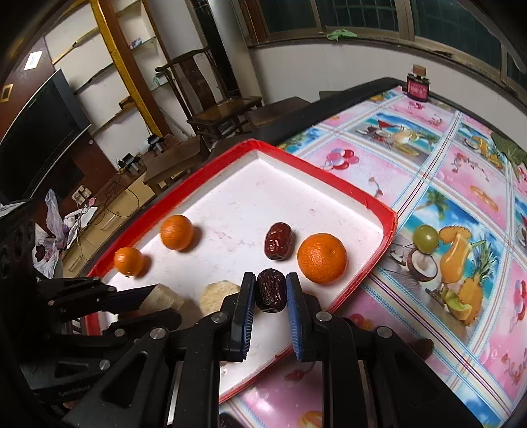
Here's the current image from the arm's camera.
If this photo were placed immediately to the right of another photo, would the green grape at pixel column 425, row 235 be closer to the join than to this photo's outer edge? no
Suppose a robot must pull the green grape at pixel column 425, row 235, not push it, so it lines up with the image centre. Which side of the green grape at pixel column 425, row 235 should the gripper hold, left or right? left
